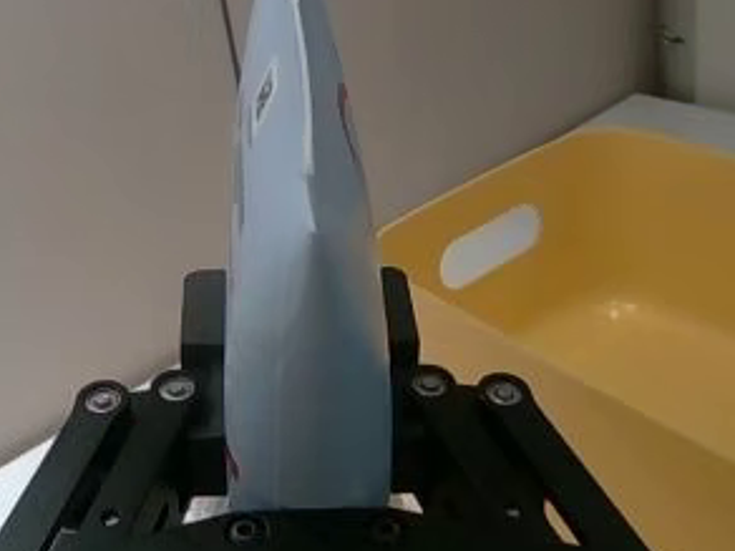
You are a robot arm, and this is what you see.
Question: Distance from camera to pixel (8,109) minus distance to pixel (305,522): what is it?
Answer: about 37.6 centimetres

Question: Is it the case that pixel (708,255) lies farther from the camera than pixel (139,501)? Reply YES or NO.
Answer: YES

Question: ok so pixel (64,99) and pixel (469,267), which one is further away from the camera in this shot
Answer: pixel (469,267)

